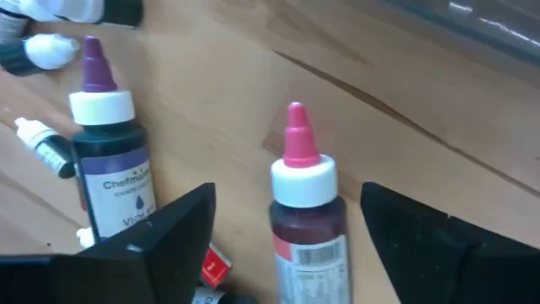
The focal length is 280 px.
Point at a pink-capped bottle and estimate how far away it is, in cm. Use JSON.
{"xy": [305, 210], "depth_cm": 11.6}
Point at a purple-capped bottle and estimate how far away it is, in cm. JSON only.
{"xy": [110, 160], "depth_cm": 13.5}
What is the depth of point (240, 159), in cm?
14.8
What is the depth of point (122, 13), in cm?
12.5
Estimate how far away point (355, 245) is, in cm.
14.3
